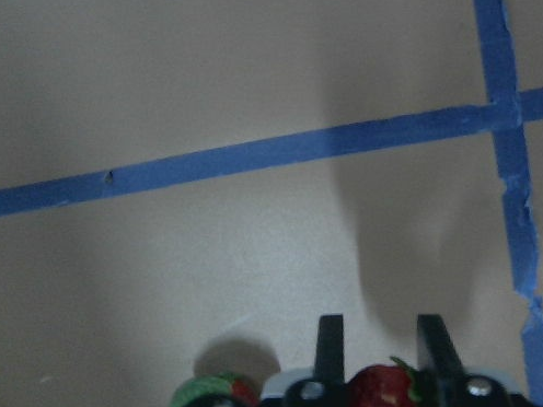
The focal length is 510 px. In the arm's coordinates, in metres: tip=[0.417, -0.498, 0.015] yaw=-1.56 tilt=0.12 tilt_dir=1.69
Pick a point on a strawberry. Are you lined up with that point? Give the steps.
Strawberry: at (390, 395)
Spot straight below the gripper: (380, 347)
Gap right in the picture: about 0.004 m
Gap up in the picture: about 0.002 m
Picture right, in the arm's axes = (cos(yaw), sin(yaw)) = (cos(-1.56), sin(-1.56)) = (0.011, -1.000)
Picture up, in the arm's axes = (-sin(yaw), cos(yaw)) = (1.000, 0.011)
Move = gap right * picture right + gap up * picture up = 0.004 * (0.011, -1.000) + 0.002 * (1.000, 0.011) = (0.002, -0.004) m
New position = tip + move = (0.417, -0.498) + (0.002, -0.004) = (0.419, -0.502) m
Distance to move = sqrt(0.002^2 + (-0.004)^2) = 0.004 m
Lined up (within 0.02 m)? 0.004 < 0.02, so yes
